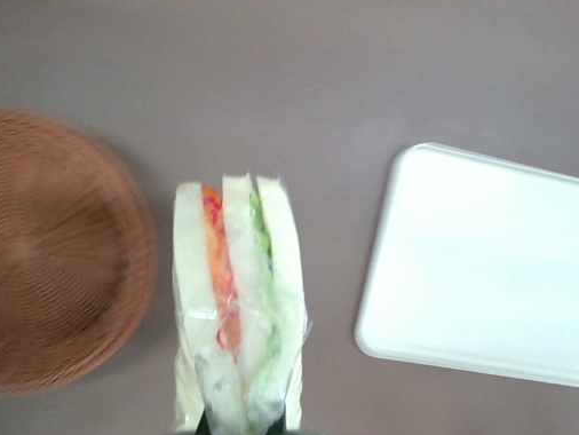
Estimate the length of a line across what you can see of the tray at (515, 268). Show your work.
True size ≈ 26.9 cm
Opposite edges: (493, 374), (539, 170)
Size in the image = √((539 - 493)² + (374 - 170)²) = 209 px
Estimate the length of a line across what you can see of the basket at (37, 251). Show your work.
True size ≈ 27.9 cm
Opposite edges: (47, 119), (47, 387)
Size in the image = 387 - 119 = 268 px
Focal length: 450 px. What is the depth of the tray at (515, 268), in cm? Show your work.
Distance = focal length · true size / size in the image = 450 · 26.9 / 209 = 57.9 cm
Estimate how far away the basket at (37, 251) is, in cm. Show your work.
Distance = focal length · true size / size in the image = 450 · 27.9 / 268 = 46.8 cm
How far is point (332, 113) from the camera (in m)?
0.51
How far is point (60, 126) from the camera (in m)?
0.45
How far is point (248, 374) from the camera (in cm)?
13.2
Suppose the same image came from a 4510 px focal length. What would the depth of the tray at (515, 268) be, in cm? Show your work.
Distance = focal length · true size / size in the image = 4510 · 26.9 / 209 = 580.5 cm
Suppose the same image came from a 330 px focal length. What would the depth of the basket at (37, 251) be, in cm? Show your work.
Distance = focal length · true size / size in the image = 330 · 27.9 / 268 = 34.4 cm
